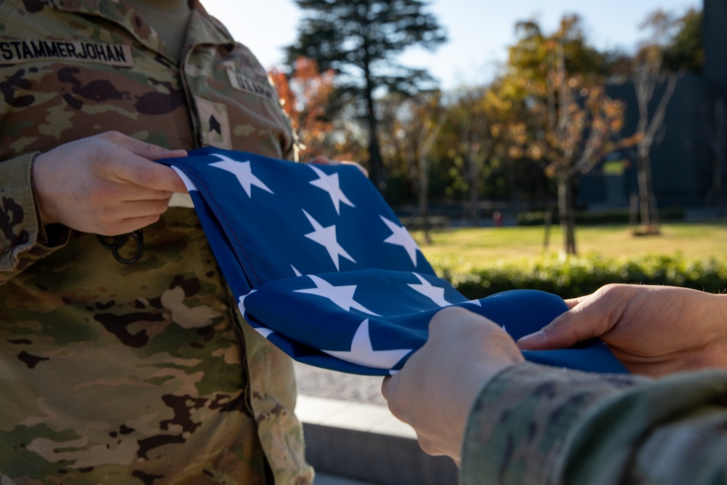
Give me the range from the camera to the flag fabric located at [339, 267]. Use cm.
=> 89.5 centimeters.
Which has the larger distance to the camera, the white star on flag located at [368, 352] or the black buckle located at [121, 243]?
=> The black buckle.
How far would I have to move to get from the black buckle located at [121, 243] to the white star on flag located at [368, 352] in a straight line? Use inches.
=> 12.3 inches.
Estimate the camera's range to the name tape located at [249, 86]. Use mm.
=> 1036 millimeters.
